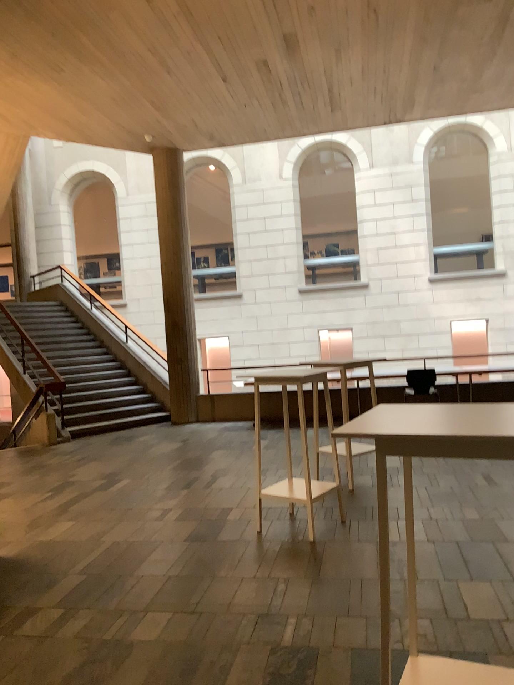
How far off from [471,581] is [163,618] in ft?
5.59

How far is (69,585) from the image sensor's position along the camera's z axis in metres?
3.46

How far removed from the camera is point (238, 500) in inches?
196

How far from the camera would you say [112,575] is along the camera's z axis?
3586mm

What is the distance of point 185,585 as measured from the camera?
11.0 feet

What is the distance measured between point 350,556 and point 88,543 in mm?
1917

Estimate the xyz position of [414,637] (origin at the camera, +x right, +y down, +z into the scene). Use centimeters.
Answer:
(72, 135, 261)

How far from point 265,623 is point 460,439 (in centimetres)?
186

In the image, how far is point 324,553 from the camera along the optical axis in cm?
367

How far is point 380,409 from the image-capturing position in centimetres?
192

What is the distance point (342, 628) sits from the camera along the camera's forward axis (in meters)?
2.78

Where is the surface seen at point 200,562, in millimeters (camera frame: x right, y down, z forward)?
(-371, 1437, 3705)

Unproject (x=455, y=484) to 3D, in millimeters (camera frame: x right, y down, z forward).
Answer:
(1711, 1249, 4961)

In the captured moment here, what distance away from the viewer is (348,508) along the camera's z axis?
459cm

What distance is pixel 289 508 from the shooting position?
461 centimetres
